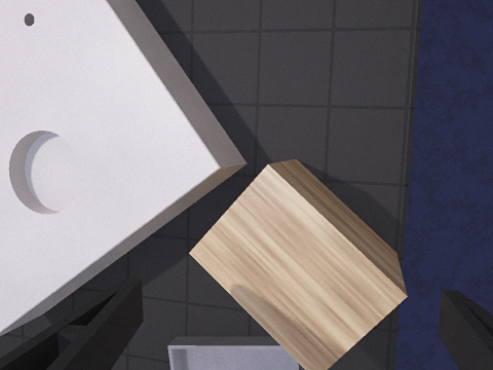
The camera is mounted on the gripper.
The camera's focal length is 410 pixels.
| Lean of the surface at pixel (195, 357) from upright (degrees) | 90 |
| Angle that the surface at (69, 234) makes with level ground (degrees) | 0 |
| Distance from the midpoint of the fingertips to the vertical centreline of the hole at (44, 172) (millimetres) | 119 |
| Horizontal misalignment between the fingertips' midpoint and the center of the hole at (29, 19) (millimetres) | 151 |
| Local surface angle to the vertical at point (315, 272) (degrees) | 90 |
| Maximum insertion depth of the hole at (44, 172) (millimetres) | 9 |
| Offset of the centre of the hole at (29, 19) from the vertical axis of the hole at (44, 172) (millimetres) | 63 |
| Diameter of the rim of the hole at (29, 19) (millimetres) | 5 |
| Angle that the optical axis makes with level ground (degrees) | 72 |
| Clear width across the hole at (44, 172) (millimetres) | 36 |
